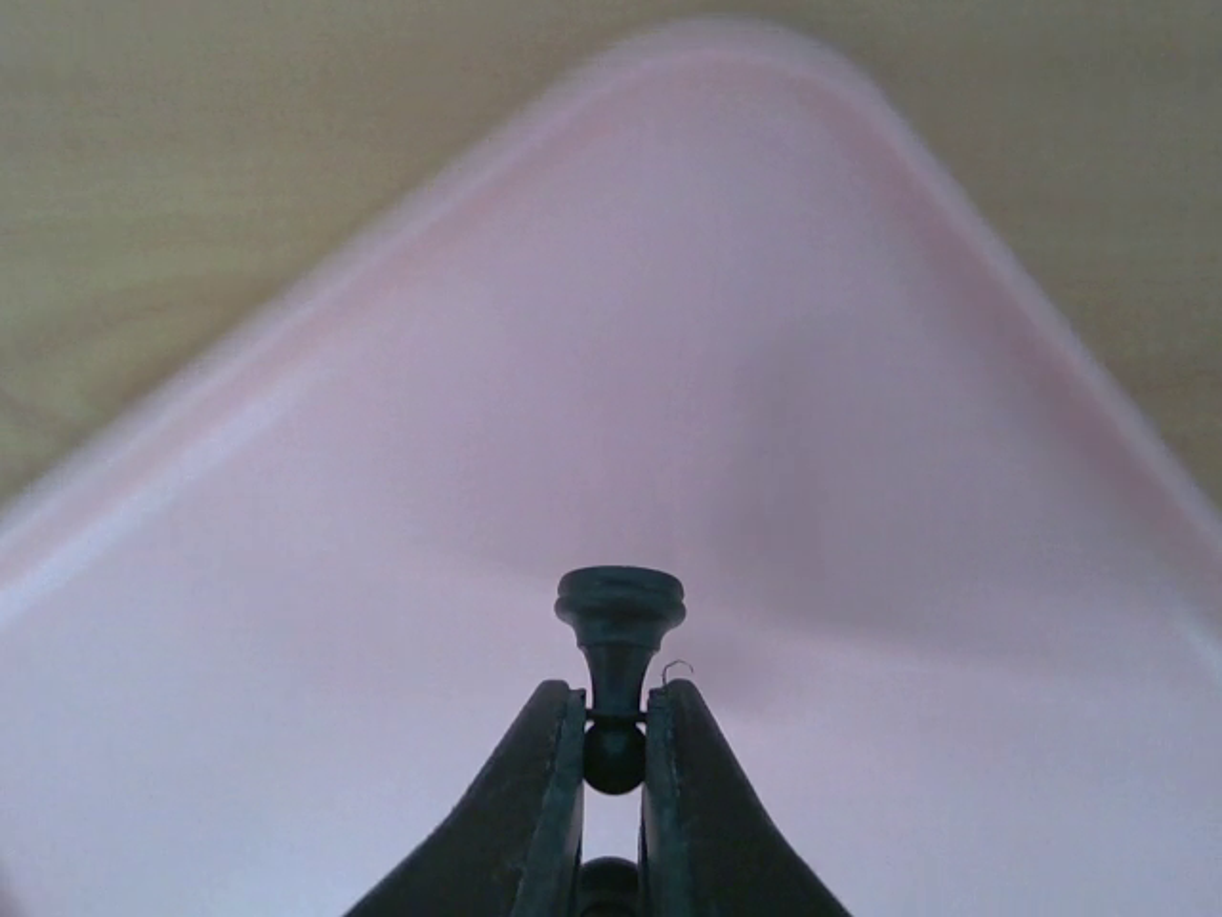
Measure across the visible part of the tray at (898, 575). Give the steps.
Physical size ≈ 19.1 cm
Edges: (62, 470), (1179, 470)
Size in the image = 1179 - 62 = 1117 px
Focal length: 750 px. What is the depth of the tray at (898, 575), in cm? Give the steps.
Depth = focal length * physical size / size in the image = 750 * 19.1 / 1117 = 12.8 cm
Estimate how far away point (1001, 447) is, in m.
0.122
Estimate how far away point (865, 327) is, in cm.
12.5
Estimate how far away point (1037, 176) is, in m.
0.126
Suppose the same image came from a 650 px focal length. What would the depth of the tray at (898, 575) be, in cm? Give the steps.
Depth = focal length * physical size / size in the image = 650 * 19.1 / 1117 = 11.1 cm
